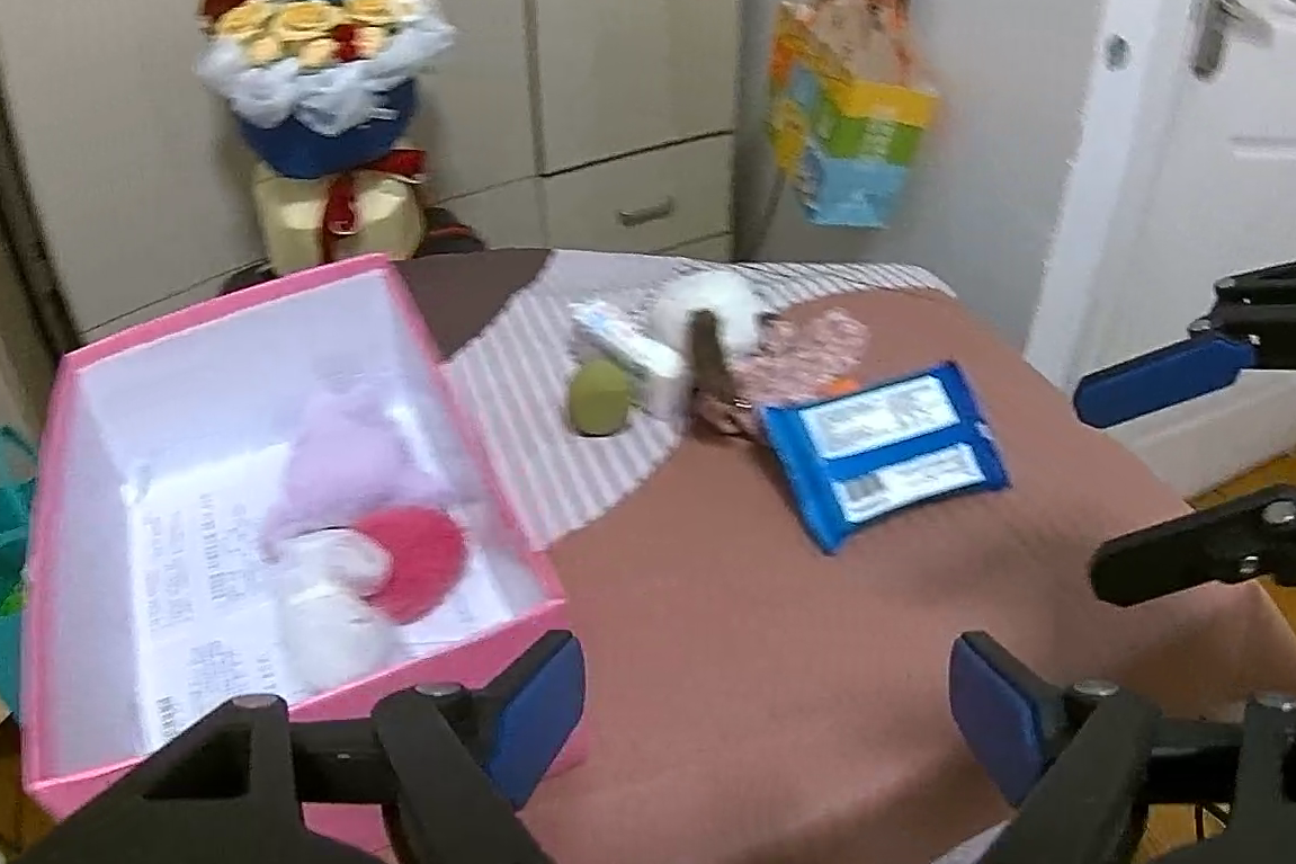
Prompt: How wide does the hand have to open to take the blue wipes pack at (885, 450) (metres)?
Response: It measures about 0.073 metres.

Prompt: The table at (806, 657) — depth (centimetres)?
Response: Somewhere near 39.0 centimetres.

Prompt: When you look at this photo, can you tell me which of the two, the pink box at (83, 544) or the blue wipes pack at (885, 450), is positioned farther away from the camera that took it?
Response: That would be the blue wipes pack.

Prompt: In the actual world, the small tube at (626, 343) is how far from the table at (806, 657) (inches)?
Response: About 8.7 inches, straight-line.

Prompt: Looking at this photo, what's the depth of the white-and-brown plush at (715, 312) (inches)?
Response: Depth: 19.2 inches.

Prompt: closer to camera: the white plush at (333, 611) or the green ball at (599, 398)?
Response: The white plush is closest.

